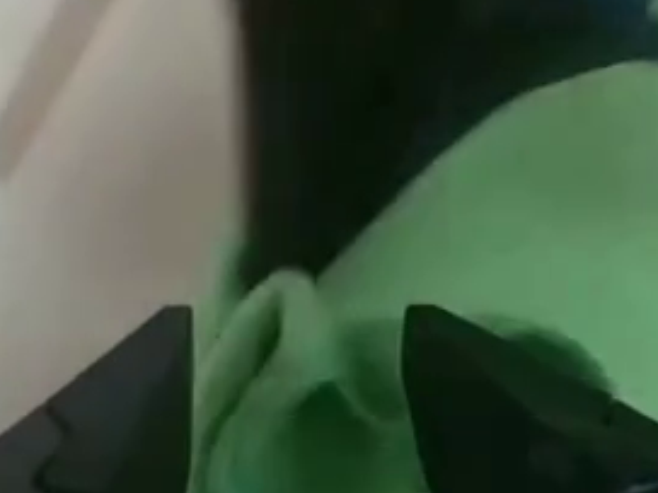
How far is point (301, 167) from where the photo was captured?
122 millimetres

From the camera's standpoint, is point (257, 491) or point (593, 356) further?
point (593, 356)

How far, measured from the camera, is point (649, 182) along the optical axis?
0.583ft

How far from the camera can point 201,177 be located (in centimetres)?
15.8

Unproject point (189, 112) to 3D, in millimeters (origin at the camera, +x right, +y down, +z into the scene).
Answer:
(-30, -28, 163)

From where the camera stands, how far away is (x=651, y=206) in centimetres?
17.6

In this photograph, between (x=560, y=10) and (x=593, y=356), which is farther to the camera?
(x=593, y=356)

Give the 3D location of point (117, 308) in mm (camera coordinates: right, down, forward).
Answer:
(-40, 12, 145)

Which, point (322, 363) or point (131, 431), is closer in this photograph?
point (131, 431)

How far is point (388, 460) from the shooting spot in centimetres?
14.4

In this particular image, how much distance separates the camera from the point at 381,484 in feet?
0.469

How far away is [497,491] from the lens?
8.3 cm

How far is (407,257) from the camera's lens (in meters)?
0.160

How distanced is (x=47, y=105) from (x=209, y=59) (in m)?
0.036

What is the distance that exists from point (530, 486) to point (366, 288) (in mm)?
83

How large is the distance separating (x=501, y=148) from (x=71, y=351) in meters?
0.099

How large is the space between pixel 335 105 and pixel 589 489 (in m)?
0.065

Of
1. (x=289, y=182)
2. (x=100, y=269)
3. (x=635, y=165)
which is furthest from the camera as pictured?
(x=635, y=165)

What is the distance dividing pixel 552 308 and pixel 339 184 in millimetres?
61

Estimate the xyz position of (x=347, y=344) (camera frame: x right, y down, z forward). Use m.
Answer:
(0.003, 0.018, 0.149)

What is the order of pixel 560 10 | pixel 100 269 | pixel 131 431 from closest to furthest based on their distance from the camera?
pixel 131 431 < pixel 560 10 < pixel 100 269

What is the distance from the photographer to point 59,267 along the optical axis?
146mm

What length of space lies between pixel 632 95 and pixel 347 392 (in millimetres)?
97
